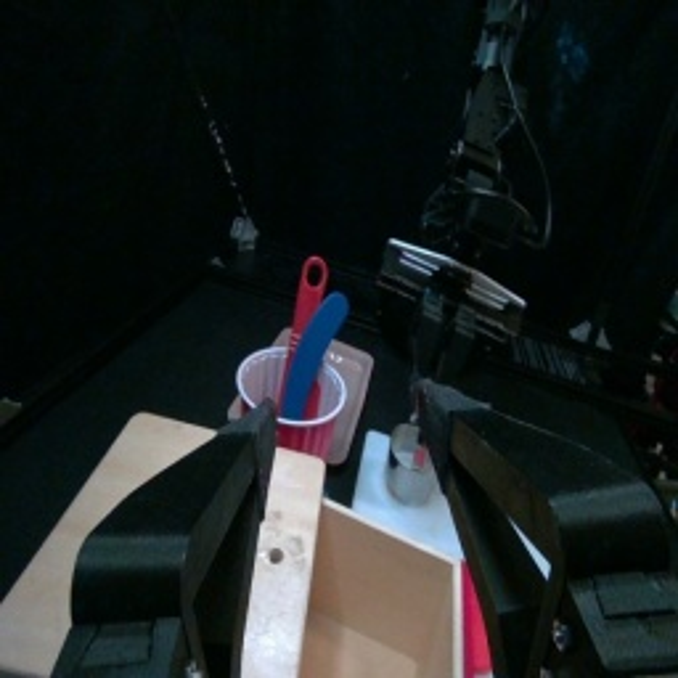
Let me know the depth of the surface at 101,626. approx. 6.8 centimeters
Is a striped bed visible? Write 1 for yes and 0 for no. 0
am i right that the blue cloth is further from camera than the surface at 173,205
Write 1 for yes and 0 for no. I don't see any blue cloth in this image.
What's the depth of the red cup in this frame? approx. 34.9 centimeters
